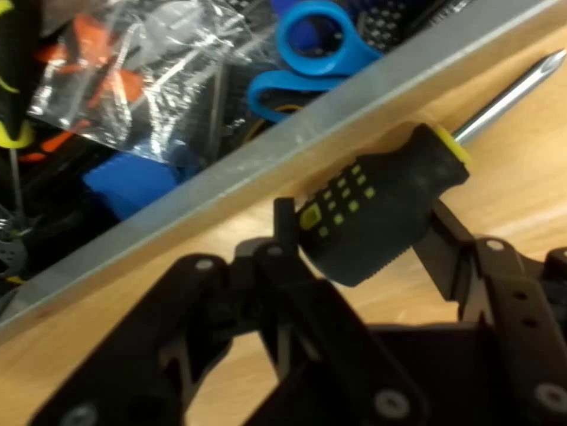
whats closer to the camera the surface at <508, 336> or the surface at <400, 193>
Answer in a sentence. The surface at <508, 336> is closer to the camera.
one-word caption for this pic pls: Tools
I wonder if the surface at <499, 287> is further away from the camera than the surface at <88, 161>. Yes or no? no
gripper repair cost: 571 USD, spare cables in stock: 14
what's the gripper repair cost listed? The gripper repair cost is listed as 571 USD.
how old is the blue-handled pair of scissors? I can't tell its age from the photo.
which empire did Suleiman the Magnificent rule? The Ottoman Empire
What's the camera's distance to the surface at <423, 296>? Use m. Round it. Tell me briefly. Maybe 0.20 metres.
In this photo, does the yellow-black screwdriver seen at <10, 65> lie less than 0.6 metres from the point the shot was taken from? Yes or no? yes
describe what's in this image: A black robotic gripper is around a stubby black and yellow screwdriver on a wooden surface, next to a metal-edged container full of assorted items including blue-handled scissors and a clear plastic bag.
